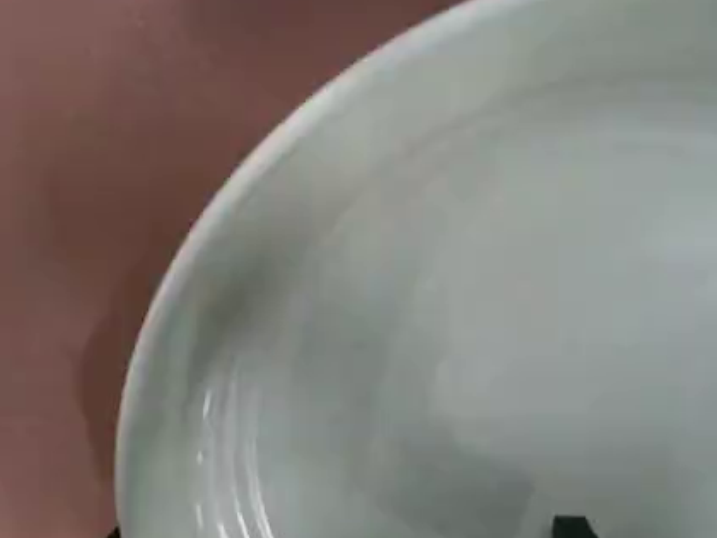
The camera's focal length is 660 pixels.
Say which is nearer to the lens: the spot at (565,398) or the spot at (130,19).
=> the spot at (130,19)
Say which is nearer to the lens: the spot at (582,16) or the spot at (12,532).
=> the spot at (582,16)
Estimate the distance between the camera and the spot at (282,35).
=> around 11.7 cm
